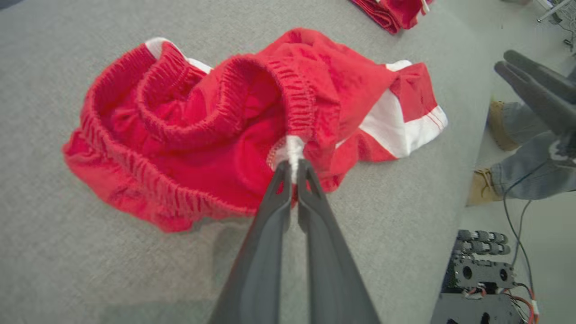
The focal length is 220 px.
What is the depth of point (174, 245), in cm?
13.5
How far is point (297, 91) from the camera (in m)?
0.102
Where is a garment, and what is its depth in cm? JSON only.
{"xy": [196, 156], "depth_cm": 12.8}
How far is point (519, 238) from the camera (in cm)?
69.4
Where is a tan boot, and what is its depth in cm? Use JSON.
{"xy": [483, 195], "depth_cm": 63.6}
